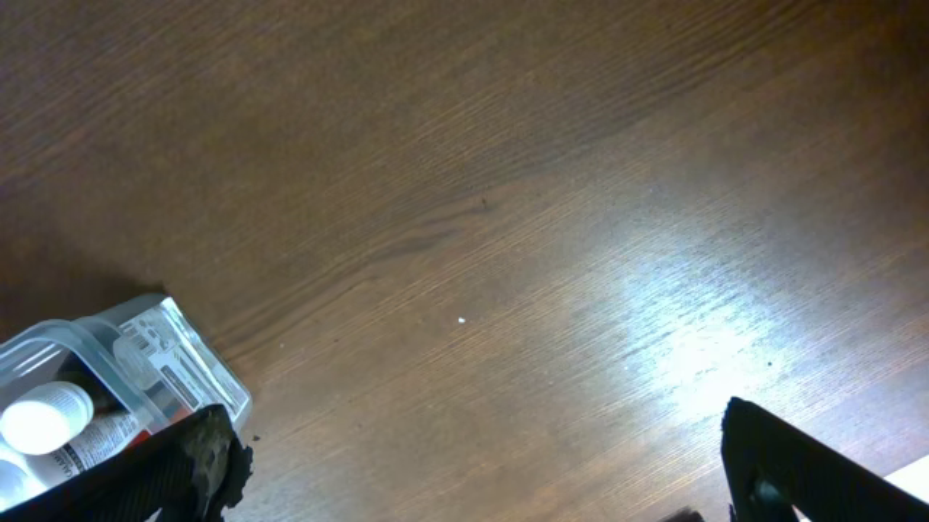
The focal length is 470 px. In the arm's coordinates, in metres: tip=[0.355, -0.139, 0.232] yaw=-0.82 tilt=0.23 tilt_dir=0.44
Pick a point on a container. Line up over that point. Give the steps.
Container: at (145, 348)
Where the gripper would land: (438, 236)
Gap right in the image ≈ -0.173 m
Gap up in the image ≈ -0.055 m
Image right, in the arm's axes = (cos(yaw), sin(yaw)) = (cos(-0.82), sin(-0.82)) = (0.682, -0.731)
Image up, in the arm's axes = (-sin(yaw), cos(yaw)) = (0.731, 0.682)
Move = gap right × image right + gap up × image up = -0.173 × (0.682, -0.731) + (-0.055) × (0.731, 0.682) = (-0.158, 0.089) m
Target = tip + move = (0.355, -0.139) + (-0.158, 0.089) = (0.197, -0.050) m
Length of the move = √((-0.158)² + 0.089²) = 0.181 m
Already lined up (within 0.02 m)? 0.181 ≥ 0.02, so no
